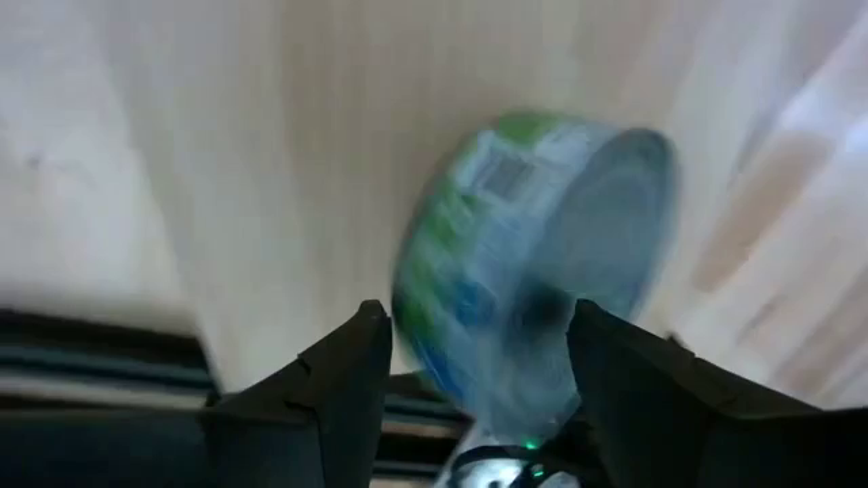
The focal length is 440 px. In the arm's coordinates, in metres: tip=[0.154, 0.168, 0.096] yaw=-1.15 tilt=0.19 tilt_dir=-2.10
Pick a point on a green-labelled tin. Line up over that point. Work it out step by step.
Green-labelled tin: pixel (544, 258)
Going straight down, the gripper lands at: (478, 324)
Gap right in the image ~ 0.015 m
Gap up in the image ~ 0.017 m
Image right, in the arm's axes = (cos(yaw), sin(yaw)) = (cos(-1.15), sin(-1.15)) = (0.408, -0.913)
Image up, in the arm's axes = (-sin(yaw), cos(yaw)) = (0.913, 0.408)
Move = gap right * image right + gap up * image up = 0.015 * (0.408, -0.913) + 0.017 * (0.913, 0.408) = (0.022, -0.007) m
Goal = tip + move = (0.154, 0.168) + (0.022, -0.007) = (0.176, 0.161) m
Length of the move = sqrt(0.022**2 + (-0.007)**2) = 0.023 m
Lined up to begin with (within 0.02 m)? 0.023 >= 0.02, so no
